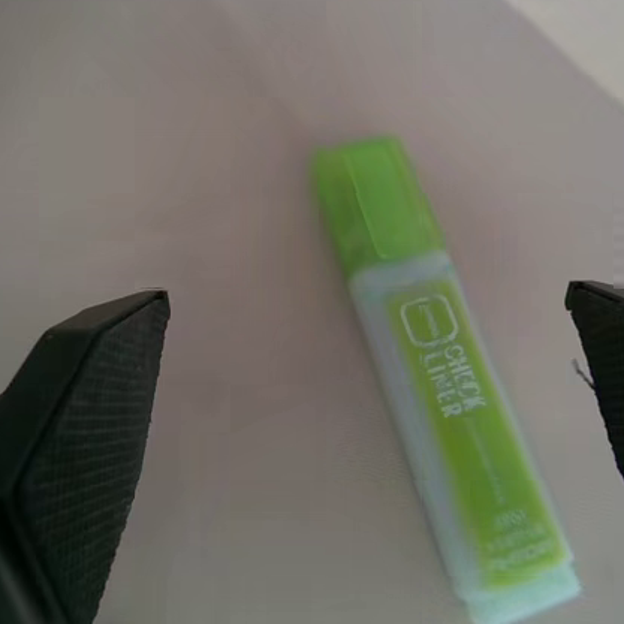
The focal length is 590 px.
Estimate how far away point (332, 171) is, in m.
0.143
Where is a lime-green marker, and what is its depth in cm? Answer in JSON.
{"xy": [503, 548], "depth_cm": 10.5}
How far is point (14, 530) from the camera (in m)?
0.056
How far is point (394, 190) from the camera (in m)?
0.138
